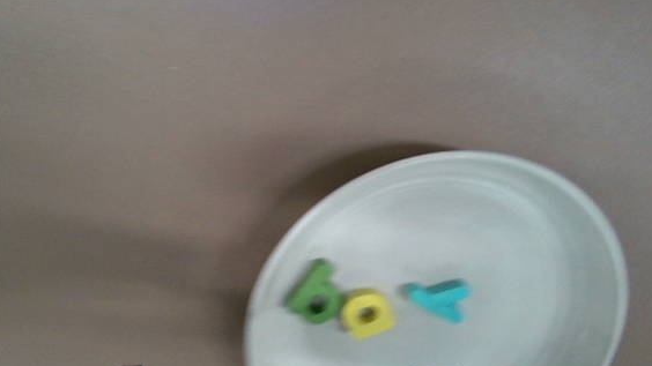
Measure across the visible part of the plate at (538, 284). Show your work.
Physical size ~ 19.7 cm
Edges: (245, 360), (625, 266)
Size in the image = sqrt((625 - 245)**2 + (360 - 266)**2) = 391 px
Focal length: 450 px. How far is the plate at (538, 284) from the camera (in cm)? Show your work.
Distance from the camera = focal length * physical size / size in the image = 450 * 19.7 / 391 = 22.7 cm
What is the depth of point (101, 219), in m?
0.22
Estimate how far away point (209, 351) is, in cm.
25.3
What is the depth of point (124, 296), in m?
0.24
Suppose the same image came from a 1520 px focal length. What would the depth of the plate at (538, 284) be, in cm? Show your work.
Distance from the camera = focal length * physical size / size in the image = 1520 * 19.7 / 391 = 76.6 cm
